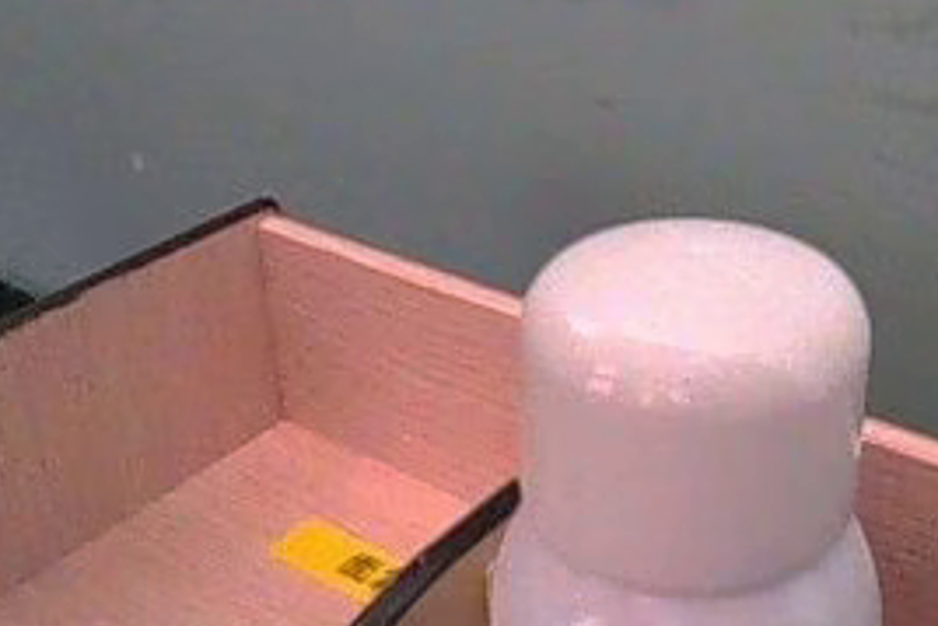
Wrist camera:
Kindly provide the distance between the white cap seen at (698, 351) and the bottle seen at (680, 578). Measure in millimeters. Digits only.
22
Set the gripper width for the white cap seen at (698, 351): how wide is it, in millimeters? Digits only.
30
Report the depth value at the bottle seen at (680, 578). Measure in millimeters. Digits only.
122
